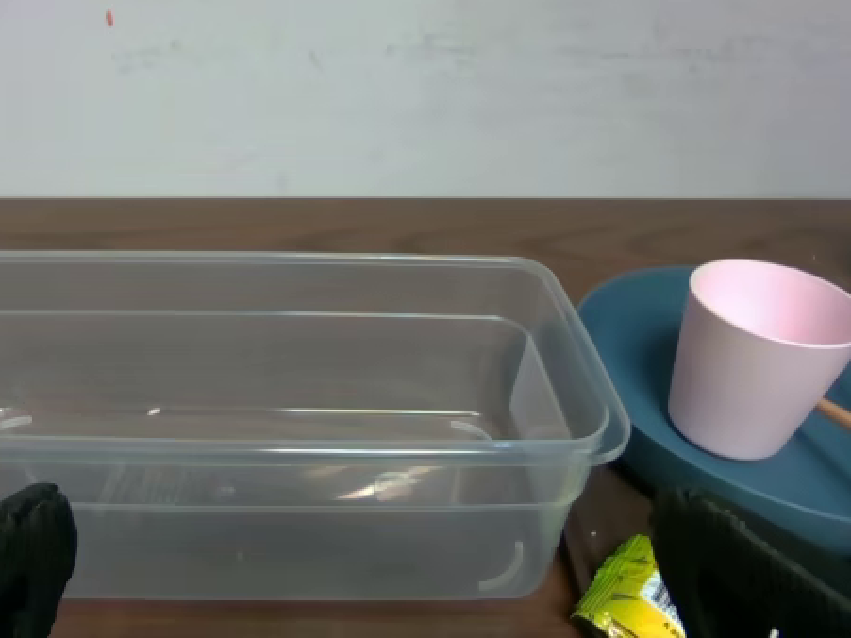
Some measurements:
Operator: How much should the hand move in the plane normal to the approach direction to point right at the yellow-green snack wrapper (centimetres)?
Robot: 9.9 to the right / 12.9 down
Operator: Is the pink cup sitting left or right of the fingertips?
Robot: right
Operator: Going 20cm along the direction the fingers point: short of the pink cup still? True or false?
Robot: False
